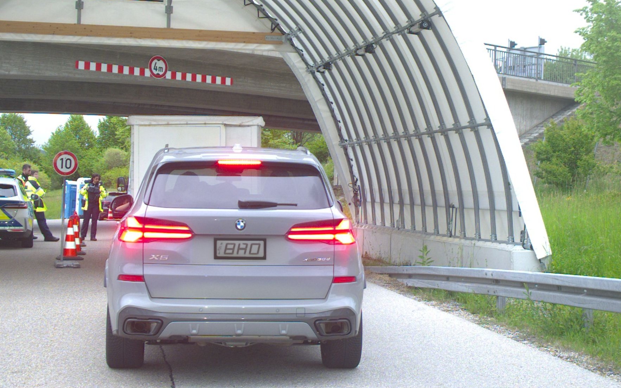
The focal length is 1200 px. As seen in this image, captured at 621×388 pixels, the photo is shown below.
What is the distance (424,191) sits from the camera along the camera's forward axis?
888 inches

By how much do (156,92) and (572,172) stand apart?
16.7m

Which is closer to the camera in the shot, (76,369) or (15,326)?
(76,369)

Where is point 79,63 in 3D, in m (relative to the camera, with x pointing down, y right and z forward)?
(-4.02, -7.18, 37.36)

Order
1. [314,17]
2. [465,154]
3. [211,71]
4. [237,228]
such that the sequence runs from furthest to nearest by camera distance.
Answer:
[211,71] → [314,17] → [465,154] → [237,228]

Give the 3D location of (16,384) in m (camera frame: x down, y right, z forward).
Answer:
(1.37, -2.13, 8.71)

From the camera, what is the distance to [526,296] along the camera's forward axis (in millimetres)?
13044

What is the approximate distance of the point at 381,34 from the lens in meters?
21.0

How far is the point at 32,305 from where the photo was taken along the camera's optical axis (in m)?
13.9

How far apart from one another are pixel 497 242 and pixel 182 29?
33.1 feet

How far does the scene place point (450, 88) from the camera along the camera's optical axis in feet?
63.1

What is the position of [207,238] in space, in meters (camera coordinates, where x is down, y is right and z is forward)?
(0.31, -0.73, 8.53)

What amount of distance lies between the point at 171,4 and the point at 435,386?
18.3m

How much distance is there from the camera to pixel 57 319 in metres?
12.7

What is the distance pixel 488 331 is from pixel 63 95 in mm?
32934

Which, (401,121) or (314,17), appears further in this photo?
(314,17)

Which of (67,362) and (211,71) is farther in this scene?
(211,71)

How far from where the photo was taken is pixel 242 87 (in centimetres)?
4092

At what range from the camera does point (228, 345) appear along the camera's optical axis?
29.1ft

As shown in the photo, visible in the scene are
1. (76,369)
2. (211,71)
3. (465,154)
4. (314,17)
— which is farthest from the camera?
(211,71)

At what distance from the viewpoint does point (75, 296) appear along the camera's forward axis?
49.7 ft

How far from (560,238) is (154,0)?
11.8 meters

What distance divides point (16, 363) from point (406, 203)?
48.4 feet
